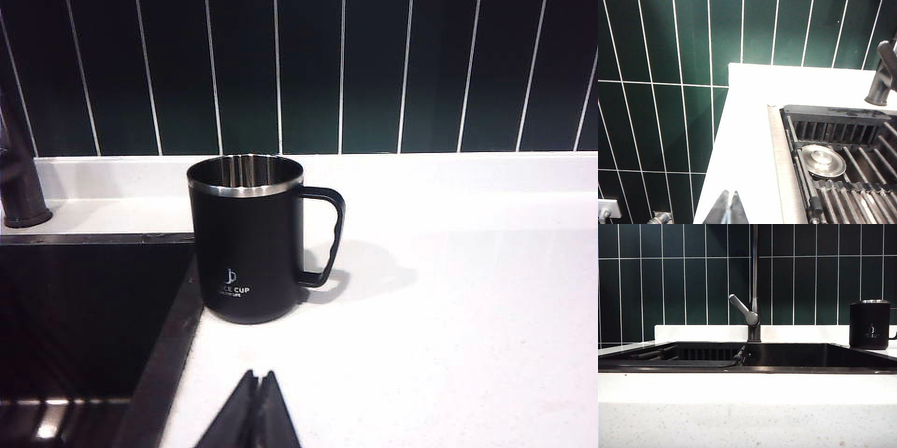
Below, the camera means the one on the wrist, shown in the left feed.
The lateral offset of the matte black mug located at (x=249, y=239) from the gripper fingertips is 3.2 centimeters to the left.
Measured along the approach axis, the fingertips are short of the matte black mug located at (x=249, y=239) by 17.9 centimeters.
